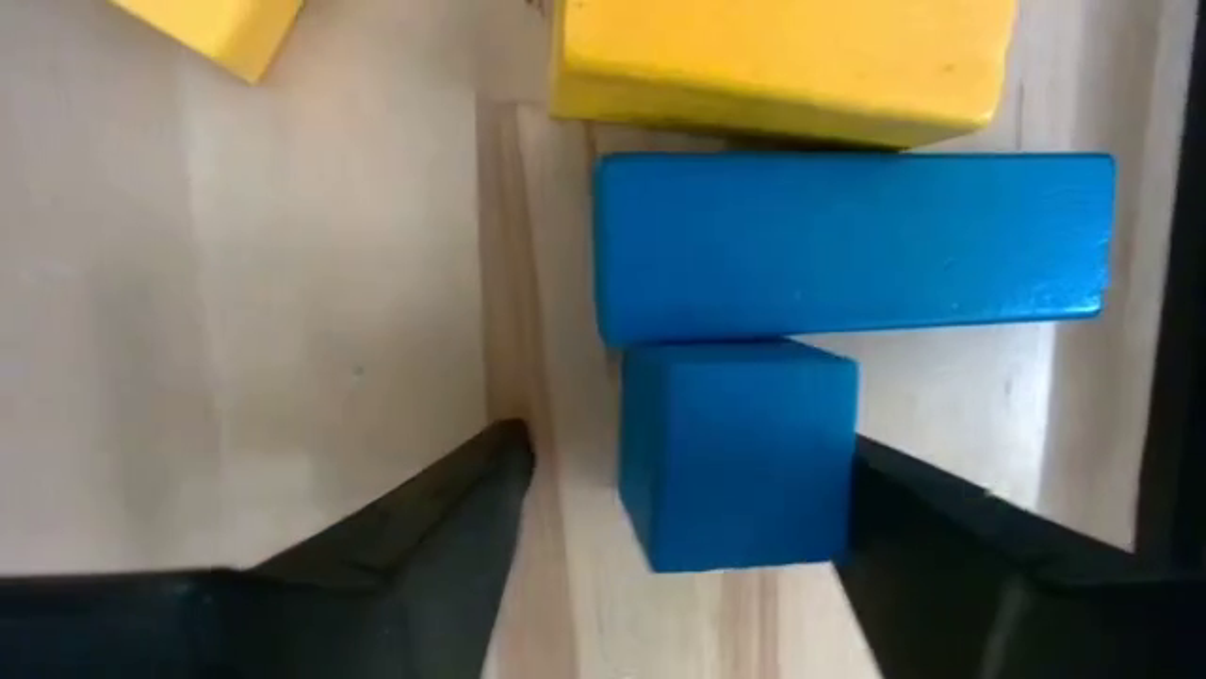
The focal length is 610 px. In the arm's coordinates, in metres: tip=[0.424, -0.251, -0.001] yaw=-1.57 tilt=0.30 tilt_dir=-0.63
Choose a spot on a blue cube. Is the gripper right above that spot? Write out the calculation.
Blue cube: pixel (830, 474)
Going straight down, the gripper lands at: (675, 446)
Error right in the image: about 0.014 m
Error up in the image: about 0.003 m
Image right, in the arm's axes = (cos(yaw), sin(yaw)) = (cos(-1.57), sin(-1.57)) = (0.001, -1.000)
Image up, in the arm's axes = (-sin(yaw), cos(yaw)) = (1.000, 0.001)
Move = error right * image right + error up * image up = 0.014 * (0.001, -1.000) + 0.003 * (1.000, 0.001) = (0.003, -0.014) m
Goal = tip + move = (0.424, -0.251) + (0.003, -0.014) = (0.427, -0.265) m
Distance to move = sqrt(0.003^2 + (-0.014)^2) = 0.014 m
Lined up (within 0.02 m)? 0.014 < 0.02, so yes
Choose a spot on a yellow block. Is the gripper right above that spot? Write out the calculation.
Yellow block: pixel (782, 66)
Going straight down, the gripper lands at: (675, 446)
Error right in the image: about 0.005 m
Error up in the image: about 0.056 m
Image right, in the arm's axes = (cos(yaw), sin(yaw)) = (cos(-1.57), sin(-1.57)) = (0.001, -1.000)
Image up, in the arm's axes = (-sin(yaw), cos(yaw)) = (1.000, 0.001)
Move = error right * image right + error up * image up = 0.005 * (0.001, -1.000) + 0.056 * (1.000, 0.001) = (0.056, -0.005) m
Goal = tip + move = (0.424, -0.251) + (0.056, -0.005) = (0.480, -0.256) m
Distance to move = sqrt(0.056^2 + (-0.005)^2) = 0.056 m
Lined up (within 0.02 m)? 0.056 >= 0.02, so no
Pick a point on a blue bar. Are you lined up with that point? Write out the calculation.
Blue bar: pixel (848, 248)
Going straight down, the gripper lands at: (675, 446)
Error right in the image: about 0.022 m
Error up in the image: about 0.034 m
Image right, in the arm's axes = (cos(yaw), sin(yaw)) = (cos(-1.57), sin(-1.57)) = (0.001, -1.000)
Image up, in the arm's axes = (-sin(yaw), cos(yaw)) = (1.000, 0.001)
Move = error right * image right + error up * image up = 0.022 * (0.001, -1.000) + 0.034 * (1.000, 0.001) = (0.034, -0.022) m
Goal = tip + move = (0.424, -0.251) + (0.034, -0.022) = (0.458, -0.273) m
Distance to move = sqrt(0.034^2 + (-0.022)^2) = 0.040 m
Lined up (within 0.02 m)? 0.040 >= 0.02, so no
